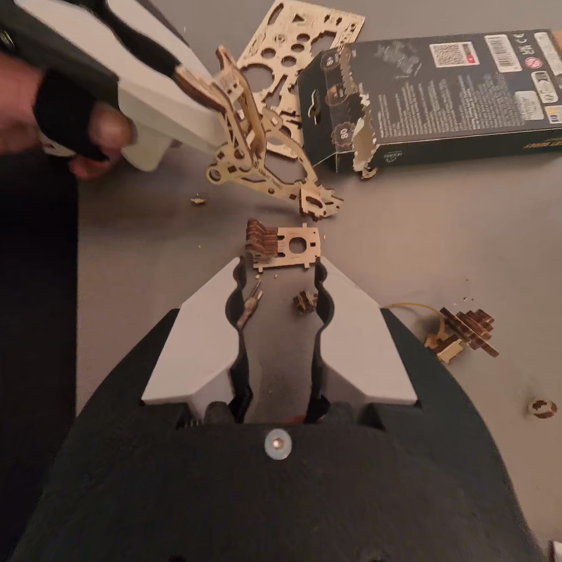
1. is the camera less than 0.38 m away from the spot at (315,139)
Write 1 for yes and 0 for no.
1
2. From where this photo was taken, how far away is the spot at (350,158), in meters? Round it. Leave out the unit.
0.17
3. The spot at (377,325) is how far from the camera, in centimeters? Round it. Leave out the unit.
8
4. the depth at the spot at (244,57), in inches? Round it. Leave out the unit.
8
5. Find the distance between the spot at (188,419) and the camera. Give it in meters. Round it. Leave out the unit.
0.06
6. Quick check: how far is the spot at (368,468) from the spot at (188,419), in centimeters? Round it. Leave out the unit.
4
